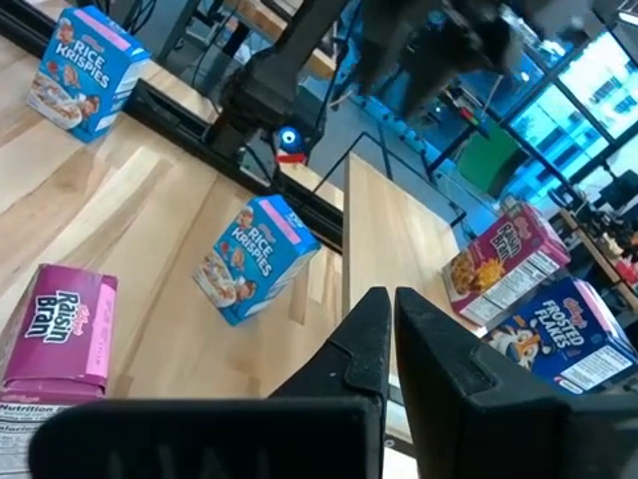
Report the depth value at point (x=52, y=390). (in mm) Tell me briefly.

Seen from the camera, point (x=52, y=390) lies at a depth of 204 mm.

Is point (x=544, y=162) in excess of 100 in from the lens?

Yes.

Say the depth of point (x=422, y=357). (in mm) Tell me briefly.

Point (x=422, y=357) has a depth from the camera of 76 mm.

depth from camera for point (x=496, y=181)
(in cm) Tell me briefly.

The camera sees point (x=496, y=181) at a depth of 442.8 cm.

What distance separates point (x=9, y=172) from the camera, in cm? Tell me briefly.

Point (x=9, y=172) lies at roughly 41.9 cm from the camera.

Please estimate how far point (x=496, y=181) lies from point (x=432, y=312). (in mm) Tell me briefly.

The Euclidean distance from point (x=496, y=181) to point (x=432, y=312) measures 4770 mm.

